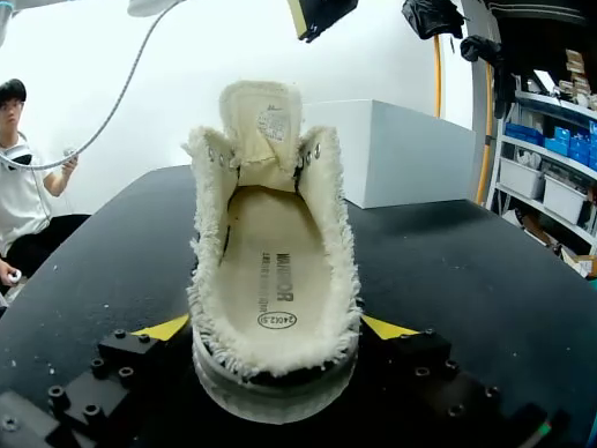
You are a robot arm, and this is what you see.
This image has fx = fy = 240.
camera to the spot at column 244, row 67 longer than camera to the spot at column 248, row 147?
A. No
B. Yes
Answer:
B
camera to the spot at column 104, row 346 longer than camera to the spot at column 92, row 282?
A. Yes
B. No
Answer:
B
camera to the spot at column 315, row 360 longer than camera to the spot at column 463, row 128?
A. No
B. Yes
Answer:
A
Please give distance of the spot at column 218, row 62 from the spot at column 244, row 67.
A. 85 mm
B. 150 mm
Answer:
B
